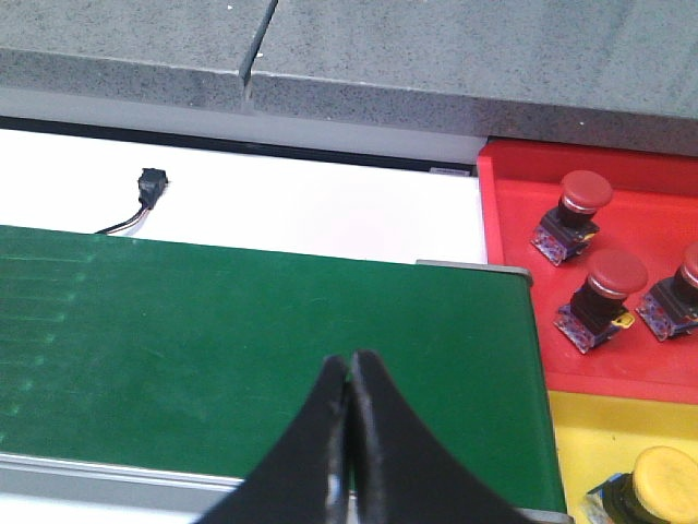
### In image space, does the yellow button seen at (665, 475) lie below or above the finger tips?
Below

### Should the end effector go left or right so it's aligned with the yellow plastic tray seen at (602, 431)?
Right

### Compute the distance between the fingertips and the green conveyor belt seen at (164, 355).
~223 mm

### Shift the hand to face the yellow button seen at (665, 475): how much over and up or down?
Right by 157 mm, down by 130 mm

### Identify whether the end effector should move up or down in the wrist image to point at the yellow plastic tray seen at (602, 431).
Down

